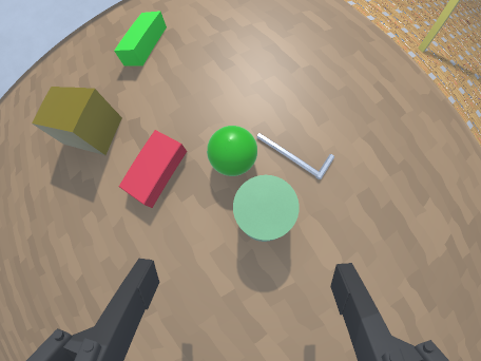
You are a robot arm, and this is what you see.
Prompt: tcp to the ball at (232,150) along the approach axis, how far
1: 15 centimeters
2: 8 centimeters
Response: 2

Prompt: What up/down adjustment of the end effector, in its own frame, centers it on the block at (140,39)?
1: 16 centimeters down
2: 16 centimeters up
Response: 2

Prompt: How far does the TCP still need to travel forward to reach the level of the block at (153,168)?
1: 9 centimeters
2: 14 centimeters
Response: 1

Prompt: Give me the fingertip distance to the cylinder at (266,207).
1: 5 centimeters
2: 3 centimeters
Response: 1

